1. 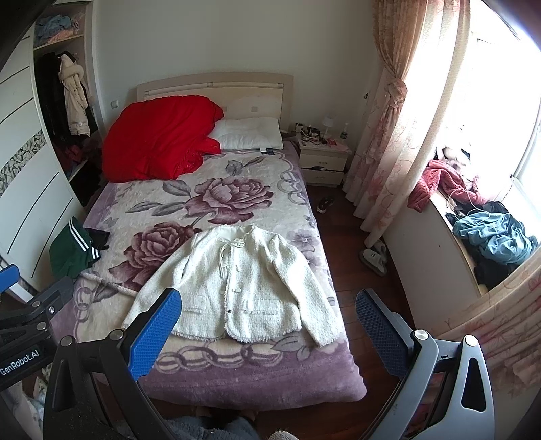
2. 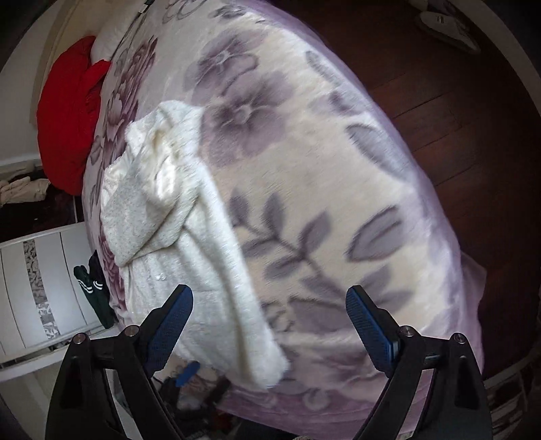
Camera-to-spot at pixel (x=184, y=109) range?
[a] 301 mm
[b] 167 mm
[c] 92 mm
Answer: a
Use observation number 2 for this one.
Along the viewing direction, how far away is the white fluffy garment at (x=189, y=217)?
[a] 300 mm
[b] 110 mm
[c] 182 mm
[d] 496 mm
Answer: a
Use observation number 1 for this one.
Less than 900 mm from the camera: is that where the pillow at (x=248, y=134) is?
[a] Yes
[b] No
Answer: b
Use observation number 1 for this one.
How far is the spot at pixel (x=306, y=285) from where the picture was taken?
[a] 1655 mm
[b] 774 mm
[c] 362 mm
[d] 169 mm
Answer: b
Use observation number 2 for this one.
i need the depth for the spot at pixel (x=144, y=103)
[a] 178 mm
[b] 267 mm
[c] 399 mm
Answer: c
